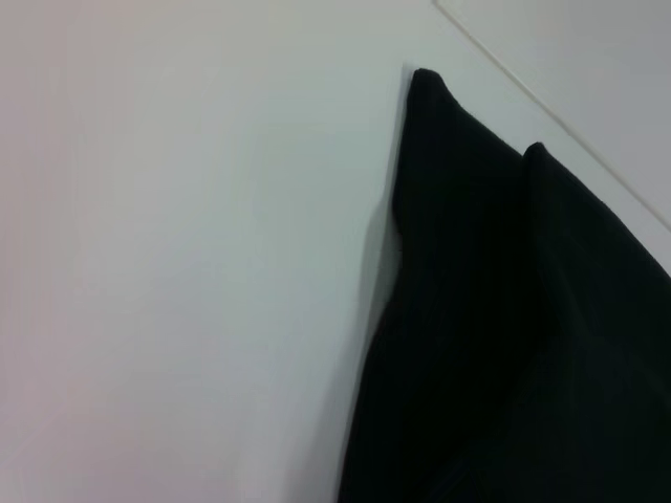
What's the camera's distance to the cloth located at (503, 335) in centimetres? Roughly 26.3 cm.
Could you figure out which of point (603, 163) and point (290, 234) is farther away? Point (603, 163).
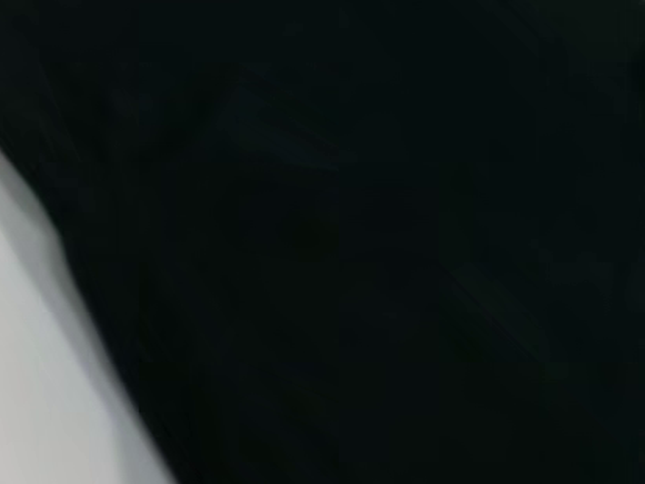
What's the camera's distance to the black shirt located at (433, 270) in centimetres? Roughly 33.1 cm.
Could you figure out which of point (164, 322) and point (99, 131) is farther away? Point (99, 131).
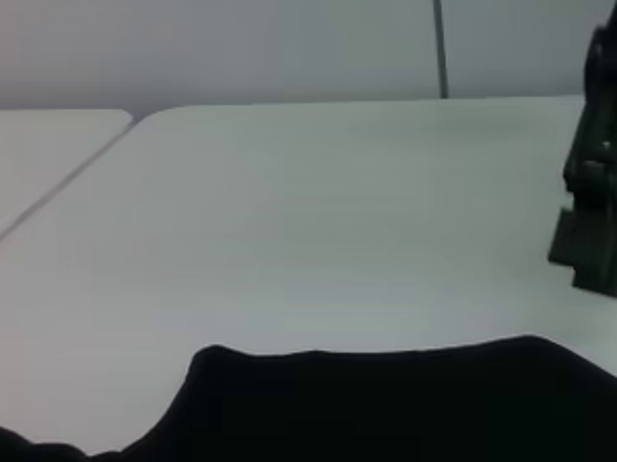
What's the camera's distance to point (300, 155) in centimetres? Roughly 70.3 cm.
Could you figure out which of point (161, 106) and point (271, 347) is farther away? Point (161, 106).
